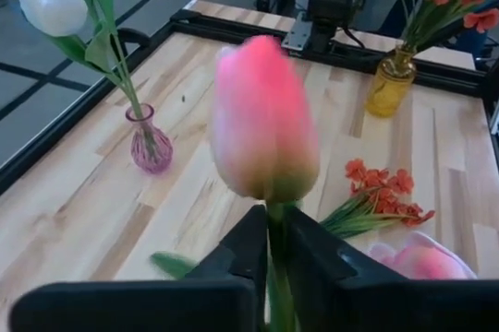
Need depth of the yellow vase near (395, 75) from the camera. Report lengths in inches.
20.4 inches
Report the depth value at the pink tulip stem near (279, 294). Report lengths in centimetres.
10.2 centimetres
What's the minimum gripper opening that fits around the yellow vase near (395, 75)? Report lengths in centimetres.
6.5 centimetres
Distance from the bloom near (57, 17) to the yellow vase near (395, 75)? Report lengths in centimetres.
50.8 centimetres
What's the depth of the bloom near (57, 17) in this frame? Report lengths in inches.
7.4 inches
